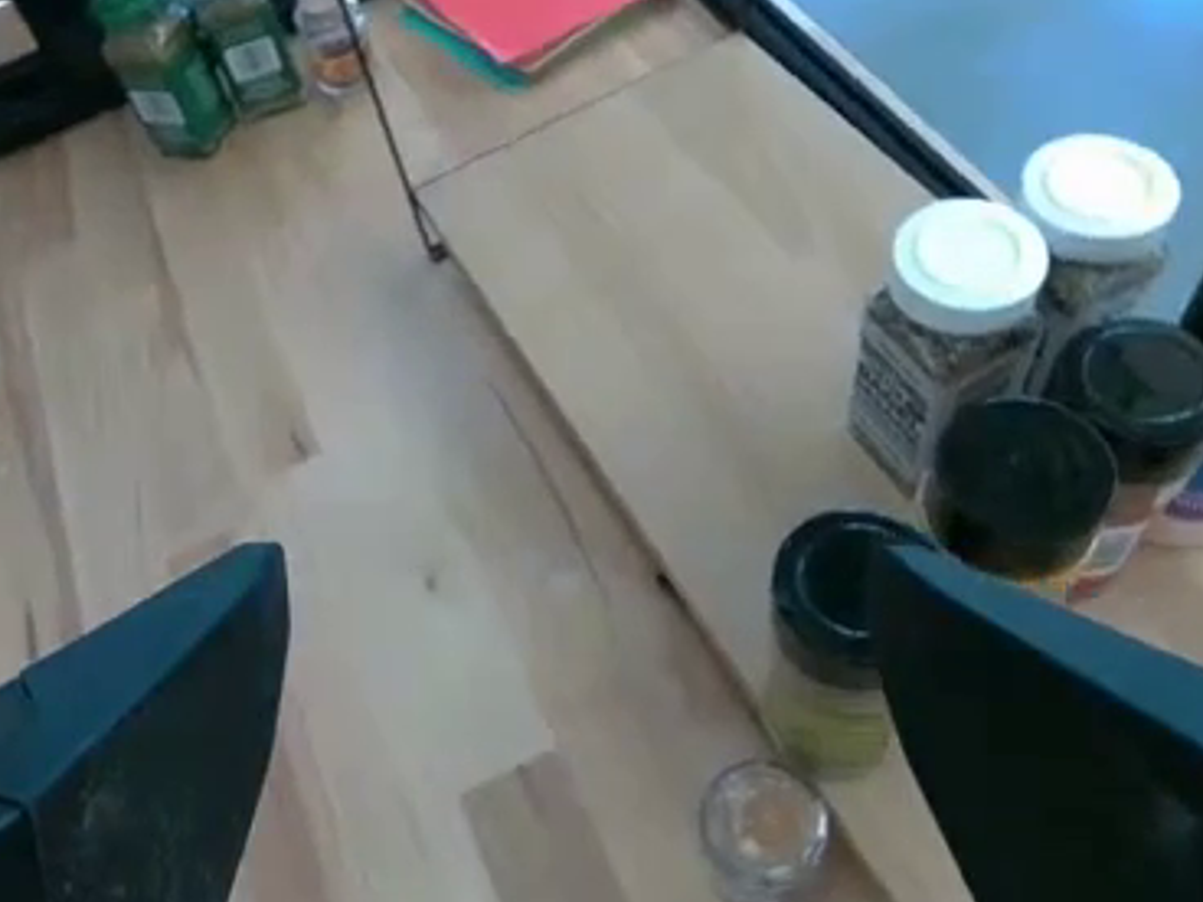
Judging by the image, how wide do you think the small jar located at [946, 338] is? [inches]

2.0

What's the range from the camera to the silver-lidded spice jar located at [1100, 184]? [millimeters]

326

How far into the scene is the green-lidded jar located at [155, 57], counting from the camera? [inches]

23.7

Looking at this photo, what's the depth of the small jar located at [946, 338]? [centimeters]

32.6

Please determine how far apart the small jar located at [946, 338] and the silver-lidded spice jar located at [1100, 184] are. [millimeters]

68

